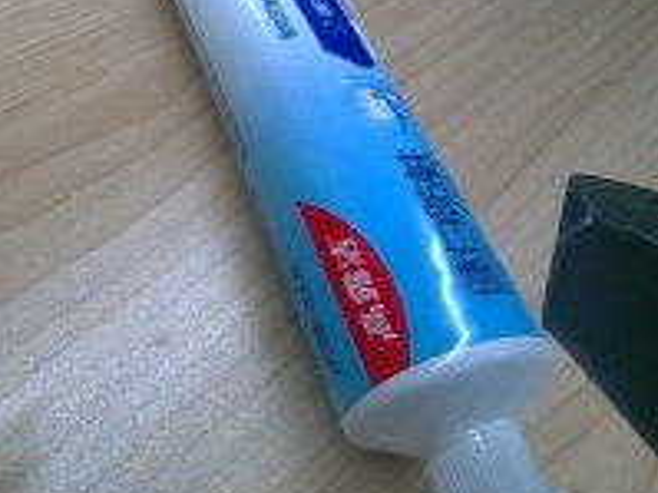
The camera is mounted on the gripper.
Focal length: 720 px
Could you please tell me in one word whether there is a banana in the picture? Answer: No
How long would a straight line from the spot at pixel x=236, y=402 to the spot at pixel x=590, y=143 be? Answer in mm. Answer: about 125 mm
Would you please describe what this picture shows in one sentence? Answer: A blue and white tube with a red label patch lies on a light wooden surface, with a dark object at the right edge.
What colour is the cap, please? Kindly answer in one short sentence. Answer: The cap is white.
how far is it the toothpaste tube at x=312, y=137 to the spot at pixel x=474, y=114
Answer in mm. Answer: about 76 mm
Estimate depth: the toothpaste tube at x=312, y=137. Answer in mm. Answer: about 139 mm
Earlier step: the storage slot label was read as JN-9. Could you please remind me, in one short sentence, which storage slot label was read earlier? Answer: The storage slot label was JN-9.
